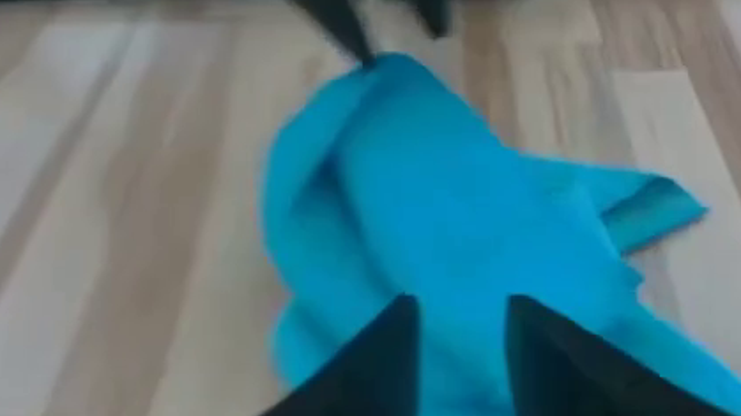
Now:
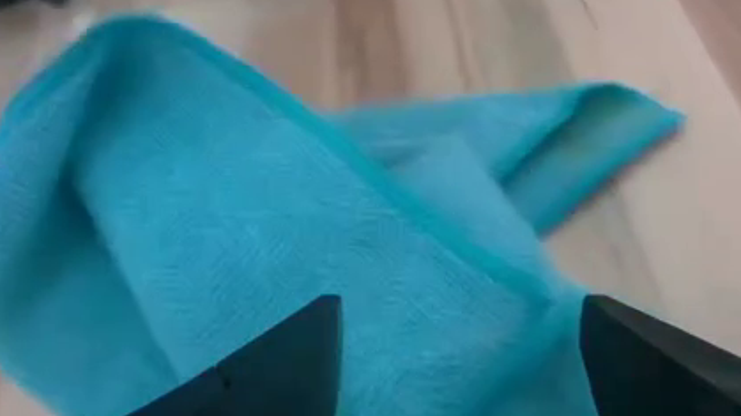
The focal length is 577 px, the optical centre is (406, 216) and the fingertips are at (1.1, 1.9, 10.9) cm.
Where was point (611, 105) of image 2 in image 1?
[666, 191]
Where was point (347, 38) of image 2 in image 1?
[474, 98]
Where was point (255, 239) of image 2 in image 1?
[453, 220]
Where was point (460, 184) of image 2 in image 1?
[583, 216]
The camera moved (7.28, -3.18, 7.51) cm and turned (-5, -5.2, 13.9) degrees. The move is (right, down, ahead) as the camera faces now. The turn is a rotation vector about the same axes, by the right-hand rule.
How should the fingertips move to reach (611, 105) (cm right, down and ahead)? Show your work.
In image 1: (666, 191)
Lens distortion: small
Without the rotation = (666, 191) rotated by (5, 5.2, -13.9) degrees = (714, 66)
Parallax in x = 714 - 611 = 103 px
Pixels from centre = 714 - 406 = 308 px
Depth = (focal length * move right - pixels from centre * move ahead) / parallax = (577 * 7.28 - 308 * 7.51) / 103 = (4200.56 - 2313.08) / 103 = 1887.48 / 103 = 18.3 cm
Right of the camera = (x - centre x) * depth / focal length = (611 - 406) * 18.3 / 577 = 6.5 cm
Down from the camera = (y - centre y) * depth / focal length = (105 - 216) * 18.3 / 577 = -3.5 cm
From the fingertips = (right, down, depth) - fingertips = (6.5, -3.5, 18.3) - (1.1, 1.9, 10.9) = (5.4, -5.4, 7.4) cm
Between the fingers? no
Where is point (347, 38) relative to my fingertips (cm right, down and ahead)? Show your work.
In image 1: (474, 98)
Lens distortion: small
Without the rotation = (474, 98) rotated by (5, 5.2, -13.9) degrees = (492, 23)
Parallax in x = 492 - 347 = 145 px
Pixels from centre = 492 - 406 = 86 px
Depth = (focal length * move right - pixels from centre * move ahead) / parallax = (577 * 7.28 - 86 * 7.51) / 145 = (4200.56 - 645.86) / 145 = 3554.7 / 145 = 24.5 cm
Right of the camera = (x - centre x) * depth / focal length = (347 - 406) * 24.5 / 577 = -2.5 cm
Down from the camera = (y - centre y) * depth / focal length = (38 - 216) * 24.5 / 577 = -7.6 cm
From the fingertips = (right, down, depth) - fingertips = (-2.5, -7.6, 24.5) - (1.1, 1.9, 10.9) = (-3.6, -9.5, 13.6) cm
Between the fingers? no
